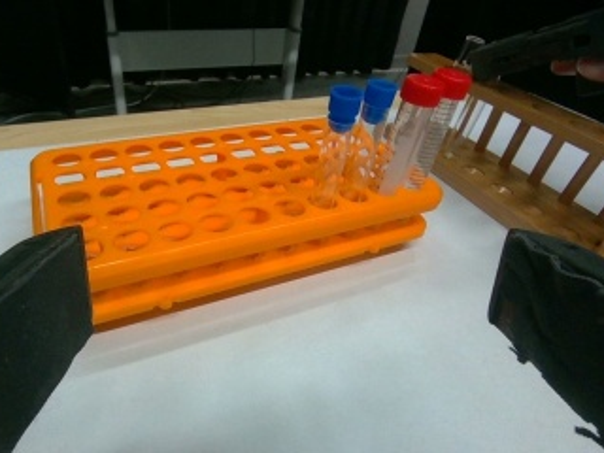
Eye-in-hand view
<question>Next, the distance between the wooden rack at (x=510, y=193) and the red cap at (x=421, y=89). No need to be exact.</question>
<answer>Approximately 188 mm.</answer>
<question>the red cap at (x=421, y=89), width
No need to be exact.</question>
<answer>Approximately 19 mm.</answer>
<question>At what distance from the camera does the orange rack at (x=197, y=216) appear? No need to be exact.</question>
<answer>Approximately 223 mm.</answer>
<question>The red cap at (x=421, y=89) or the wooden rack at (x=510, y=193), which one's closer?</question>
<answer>The red cap.</answer>
